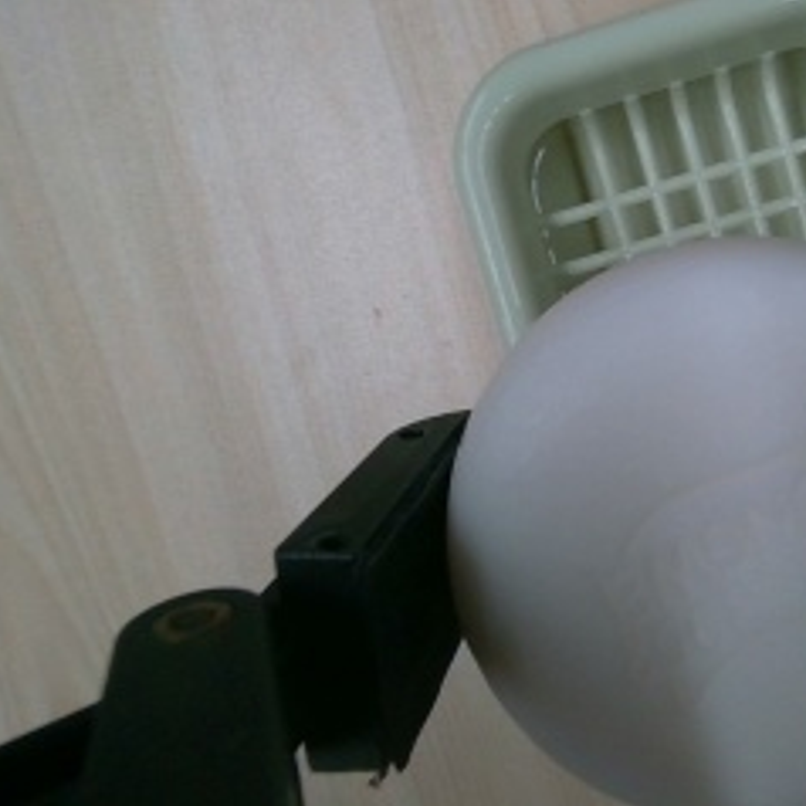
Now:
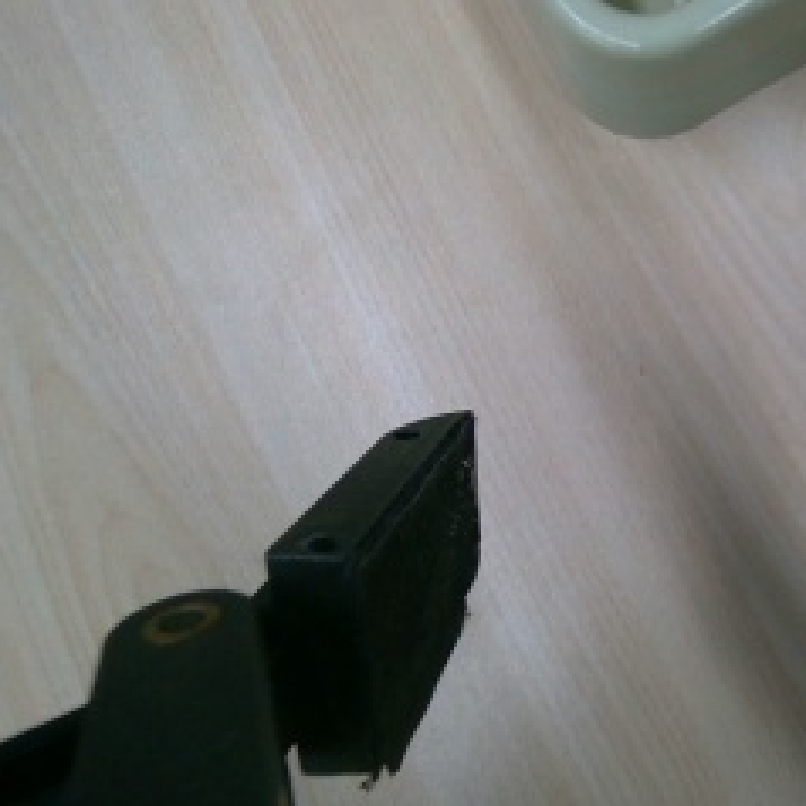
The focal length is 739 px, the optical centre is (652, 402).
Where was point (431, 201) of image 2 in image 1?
hidden
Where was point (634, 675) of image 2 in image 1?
out of view
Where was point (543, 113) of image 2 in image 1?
hidden
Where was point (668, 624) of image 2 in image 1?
out of view
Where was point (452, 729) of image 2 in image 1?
out of view
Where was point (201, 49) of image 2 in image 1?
[249, 437]
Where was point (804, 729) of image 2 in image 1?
out of view
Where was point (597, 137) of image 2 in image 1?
hidden
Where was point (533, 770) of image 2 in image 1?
out of view
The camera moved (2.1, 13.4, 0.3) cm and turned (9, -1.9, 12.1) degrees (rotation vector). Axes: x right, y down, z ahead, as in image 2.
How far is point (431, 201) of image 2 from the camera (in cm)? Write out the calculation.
In image 1: hidden, so can't triangulate
Depth ≈ 16.2 cm
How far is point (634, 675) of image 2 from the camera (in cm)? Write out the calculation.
In image 1: out of view, so can't triangulate
Depth ≈ 15.6 cm
